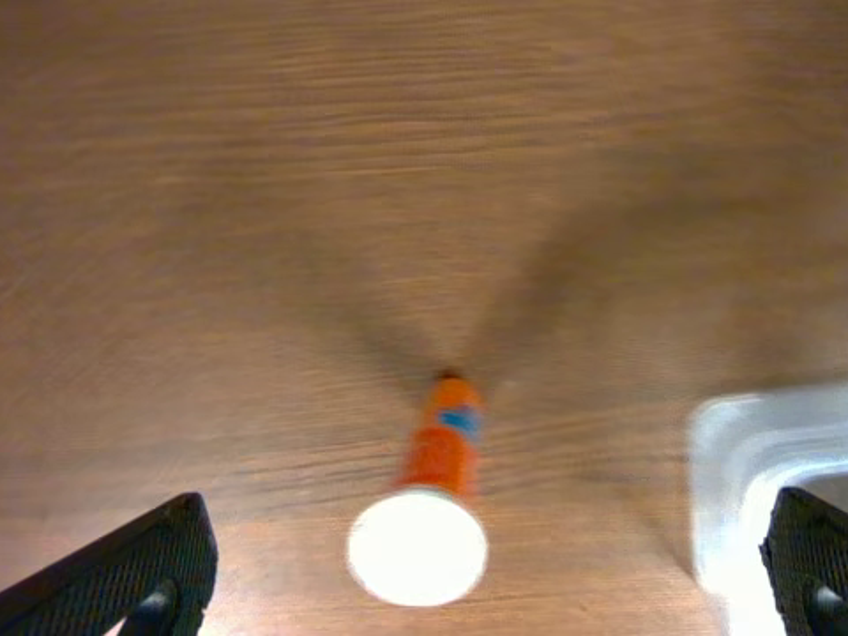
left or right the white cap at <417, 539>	left
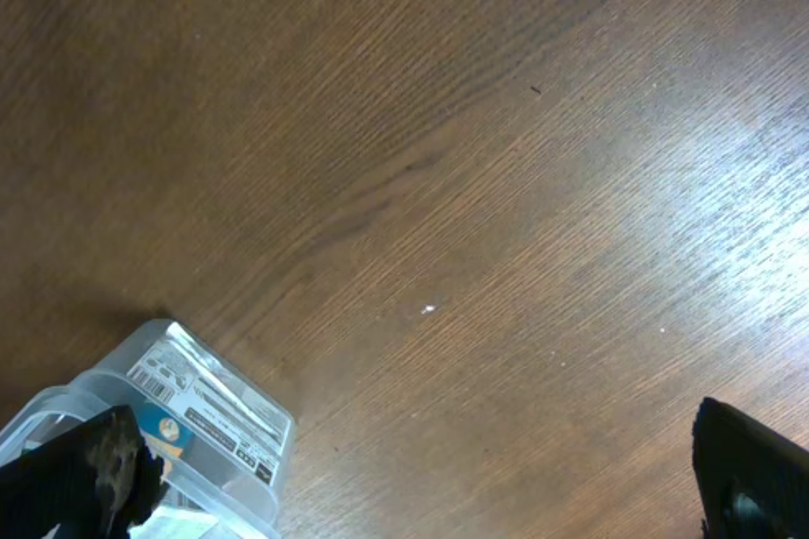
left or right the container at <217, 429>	left
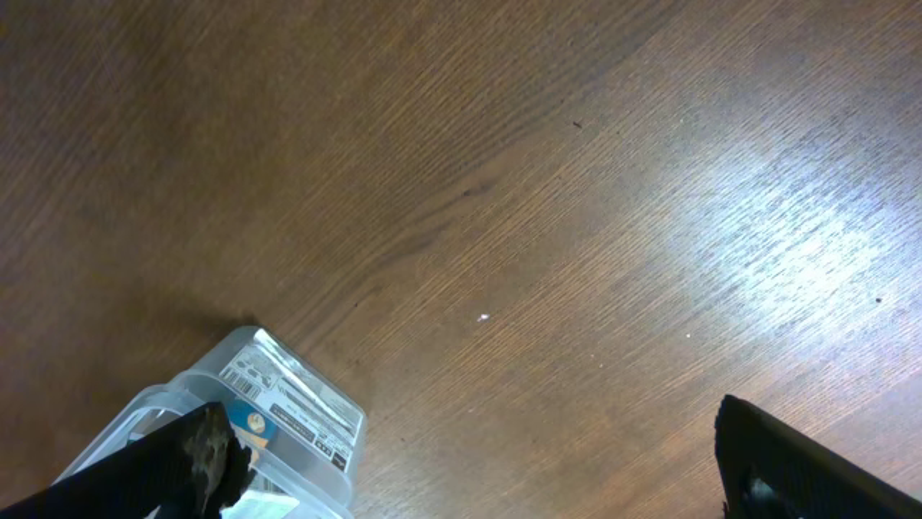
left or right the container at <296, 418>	left
